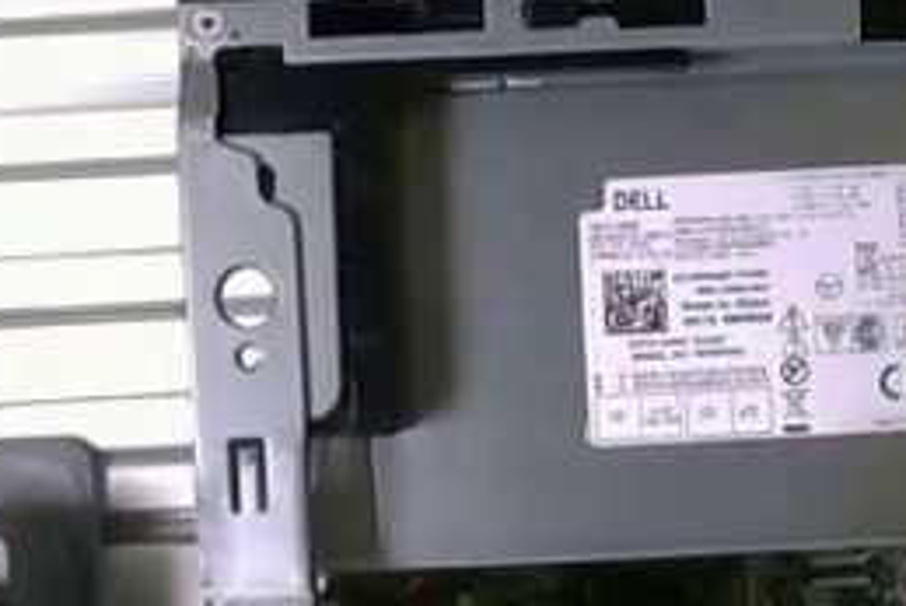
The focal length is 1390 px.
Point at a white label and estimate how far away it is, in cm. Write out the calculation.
Location: (830, 299)
Edges: (816, 169), (830, 432)
Apparent size = sqrt((830 - 816)^2 + (432 - 169)^2) = 263 px
True size: about 4.2 cm
Depth = focal length * true size / apparent size = 1390 * 4.2 / 263 = 22.2 cm
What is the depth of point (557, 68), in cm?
21.7
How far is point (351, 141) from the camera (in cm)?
21.0
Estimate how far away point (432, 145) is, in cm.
22.1
